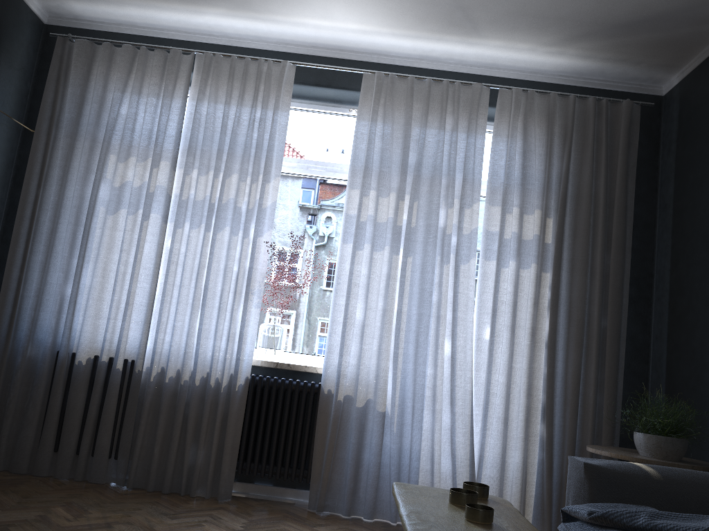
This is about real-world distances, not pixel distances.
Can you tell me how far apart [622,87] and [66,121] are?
3.71m

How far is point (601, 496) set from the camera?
249 cm

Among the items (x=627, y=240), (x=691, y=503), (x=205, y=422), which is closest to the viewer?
(x=691, y=503)

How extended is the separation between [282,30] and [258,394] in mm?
2376

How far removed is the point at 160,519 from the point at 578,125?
3.39 metres

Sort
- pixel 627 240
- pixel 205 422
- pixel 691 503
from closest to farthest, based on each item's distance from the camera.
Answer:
pixel 691 503
pixel 205 422
pixel 627 240

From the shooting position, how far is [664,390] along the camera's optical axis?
3.72 metres

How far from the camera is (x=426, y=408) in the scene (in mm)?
3670

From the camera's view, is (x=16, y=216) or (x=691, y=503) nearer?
(x=691, y=503)

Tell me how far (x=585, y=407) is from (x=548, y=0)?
237cm

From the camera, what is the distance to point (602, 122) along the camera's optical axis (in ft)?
13.0

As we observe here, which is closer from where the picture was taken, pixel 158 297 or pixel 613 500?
pixel 613 500

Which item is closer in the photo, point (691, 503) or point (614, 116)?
point (691, 503)

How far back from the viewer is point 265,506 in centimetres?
359

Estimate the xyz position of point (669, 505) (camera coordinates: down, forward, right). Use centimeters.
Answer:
(93, 246, 127)

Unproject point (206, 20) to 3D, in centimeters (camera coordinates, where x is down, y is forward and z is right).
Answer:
(-169, 406, -98)

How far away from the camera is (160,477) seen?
143 inches

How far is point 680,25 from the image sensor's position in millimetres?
3501

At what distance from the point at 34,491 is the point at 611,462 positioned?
9.54 ft

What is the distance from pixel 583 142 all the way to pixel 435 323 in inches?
60.4

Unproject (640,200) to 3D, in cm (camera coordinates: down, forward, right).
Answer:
(-50, 409, 190)

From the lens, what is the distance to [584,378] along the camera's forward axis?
373 centimetres

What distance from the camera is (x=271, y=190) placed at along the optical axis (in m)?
3.89
